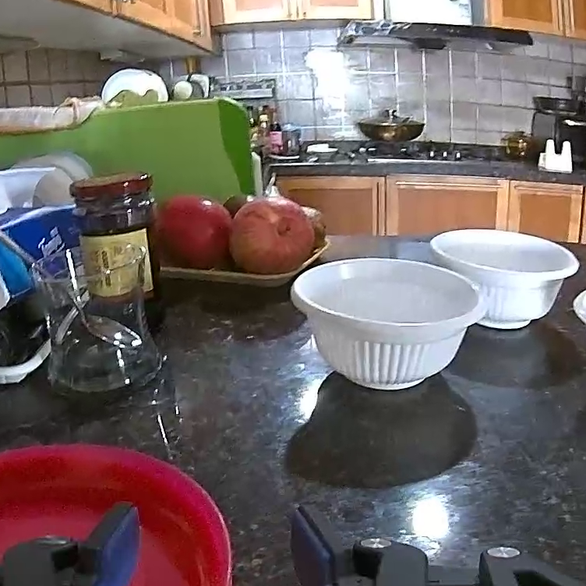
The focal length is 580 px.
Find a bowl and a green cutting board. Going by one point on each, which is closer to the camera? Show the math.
Bowl: pixel (390, 325), depth ≈ 31.4 cm
Green cutting board: pixel (195, 146), depth ≈ 67.5 cm
Depths: 31.4 < 67.5
Closer to the camera: bowl
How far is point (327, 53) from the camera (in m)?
2.72
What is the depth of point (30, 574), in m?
0.08
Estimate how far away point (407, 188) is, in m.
2.45
